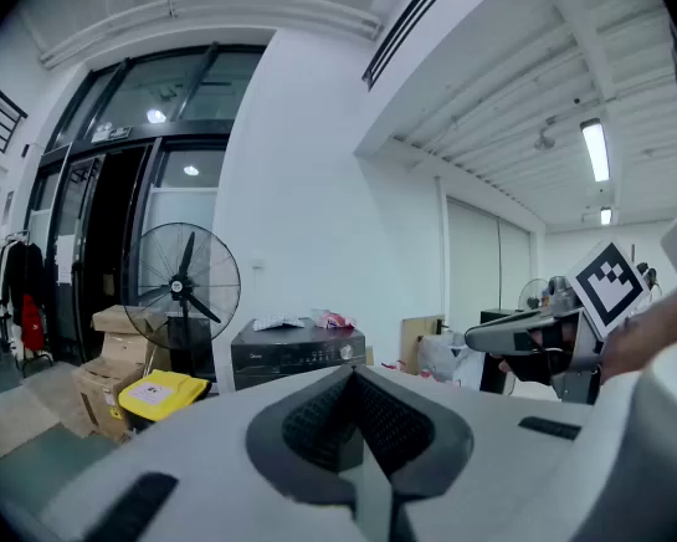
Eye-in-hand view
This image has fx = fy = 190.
<question>Need depth of the standing fan seen at (184, 287) from the camera. Give it in m. A rough figure will do. Digits only.</question>
<answer>1.0</answer>
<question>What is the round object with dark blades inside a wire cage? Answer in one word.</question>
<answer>Fan</answer>
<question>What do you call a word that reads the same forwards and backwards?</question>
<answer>A word that reads the same in both directions is called a palindrome.</answer>
<question>how far away is pixel (338, 236) from the camera in this shot
Give it in m. A rough figure will do. Digits only.</question>
<answer>1.6</answer>
<question>How far from the camera would you say pixel (231, 137) is (m)? A rough figure will do. Digits only.</question>
<answer>1.4</answer>
<question>Which of these is closer to the viewer: pixel (446, 187) or the washing machine seen at (298, 357)?</question>
<answer>washing machine seen at (298, 357)</answer>
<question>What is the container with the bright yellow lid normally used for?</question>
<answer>Holding trash or storing things</answer>
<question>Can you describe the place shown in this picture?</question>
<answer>It is a white-walled indoor space with tall dark-framed glass doors on the left and bright strip lights on the right. Cardboard boxes, a yellow-lidded container, a large fan and a dark appliance stand along the wall. A gripper fills the foreground, and a black-and-white patterned marker is visible on the right.</answer>
